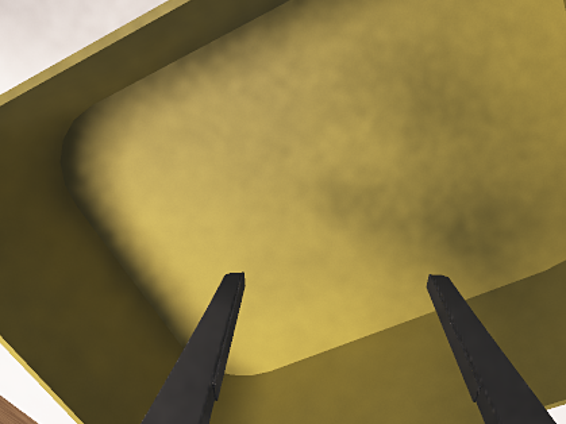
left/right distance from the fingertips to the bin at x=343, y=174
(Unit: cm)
right 0.9 centimetres
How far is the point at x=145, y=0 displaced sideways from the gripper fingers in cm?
left 9.1 centimetres
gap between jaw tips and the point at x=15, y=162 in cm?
15.8 centimetres
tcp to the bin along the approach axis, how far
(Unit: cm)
8.0 centimetres
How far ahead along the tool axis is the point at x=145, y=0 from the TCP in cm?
9.7 centimetres
